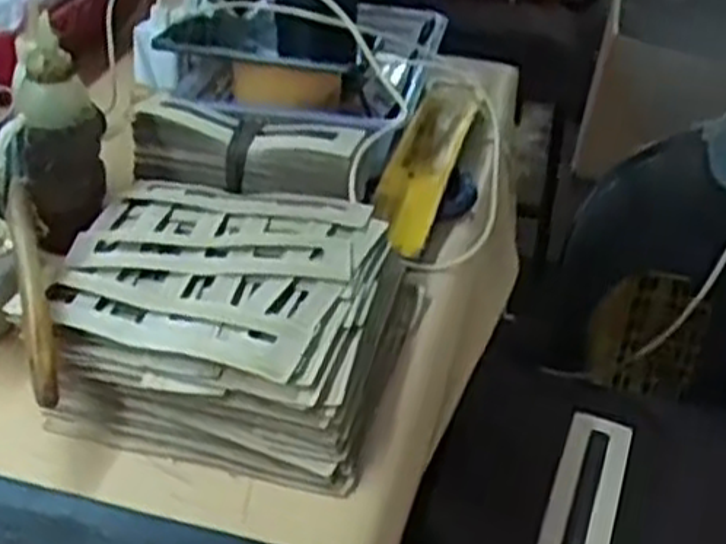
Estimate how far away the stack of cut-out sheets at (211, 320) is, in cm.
55.3
